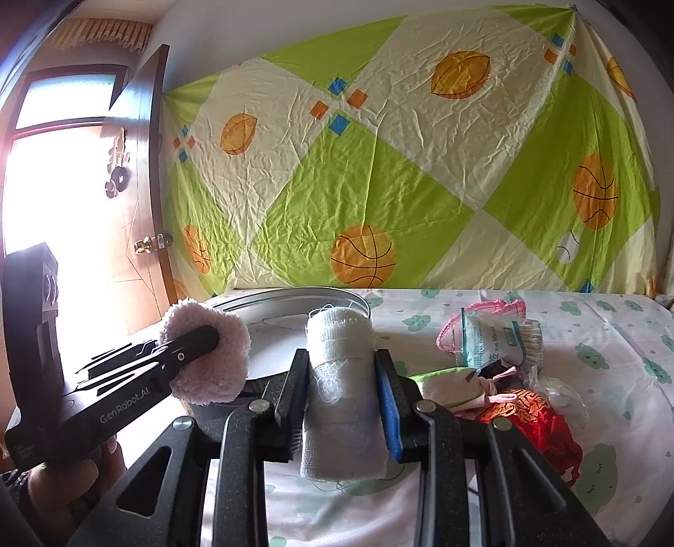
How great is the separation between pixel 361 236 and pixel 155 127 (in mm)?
901

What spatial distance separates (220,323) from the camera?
0.18 m

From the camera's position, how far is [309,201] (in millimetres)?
546

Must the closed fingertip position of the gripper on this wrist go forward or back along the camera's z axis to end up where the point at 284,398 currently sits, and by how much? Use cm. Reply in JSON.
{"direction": "back", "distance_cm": 4.7}

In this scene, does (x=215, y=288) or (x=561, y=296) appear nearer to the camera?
(x=561, y=296)

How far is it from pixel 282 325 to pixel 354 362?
1.111 feet

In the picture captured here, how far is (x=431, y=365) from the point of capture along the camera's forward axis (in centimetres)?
27.4

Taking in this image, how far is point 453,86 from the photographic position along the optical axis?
348 millimetres

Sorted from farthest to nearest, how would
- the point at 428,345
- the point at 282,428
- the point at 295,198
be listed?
the point at 295,198, the point at 428,345, the point at 282,428

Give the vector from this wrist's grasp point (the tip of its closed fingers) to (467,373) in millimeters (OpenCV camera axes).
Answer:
(89, 23, 32)

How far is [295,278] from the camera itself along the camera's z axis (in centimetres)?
64.1

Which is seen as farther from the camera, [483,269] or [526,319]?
[483,269]

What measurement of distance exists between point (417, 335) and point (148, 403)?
0.33 m

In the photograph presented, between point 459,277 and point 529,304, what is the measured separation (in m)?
0.16

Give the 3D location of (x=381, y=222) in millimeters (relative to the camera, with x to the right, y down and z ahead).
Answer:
(82, -135, 502)

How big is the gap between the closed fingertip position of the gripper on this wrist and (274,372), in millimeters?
193

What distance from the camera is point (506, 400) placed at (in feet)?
0.44

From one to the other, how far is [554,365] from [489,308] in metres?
0.12

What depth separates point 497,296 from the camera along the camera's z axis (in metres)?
0.43

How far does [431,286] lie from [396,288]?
76 mm

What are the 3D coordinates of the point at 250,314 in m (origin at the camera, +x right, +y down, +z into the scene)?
(-0.154, 0.043, 0.422)

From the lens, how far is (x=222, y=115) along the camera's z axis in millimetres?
560

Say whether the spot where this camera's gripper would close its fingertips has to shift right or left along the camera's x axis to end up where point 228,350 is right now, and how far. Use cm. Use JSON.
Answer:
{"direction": "left", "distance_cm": 8.2}

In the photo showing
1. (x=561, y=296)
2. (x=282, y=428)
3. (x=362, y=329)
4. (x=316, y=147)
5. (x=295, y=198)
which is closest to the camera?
(x=282, y=428)

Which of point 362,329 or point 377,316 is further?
point 377,316

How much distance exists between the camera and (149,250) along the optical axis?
759mm

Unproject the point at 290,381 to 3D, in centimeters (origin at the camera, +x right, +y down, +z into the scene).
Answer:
(-1.9, 3.4, 9.2)
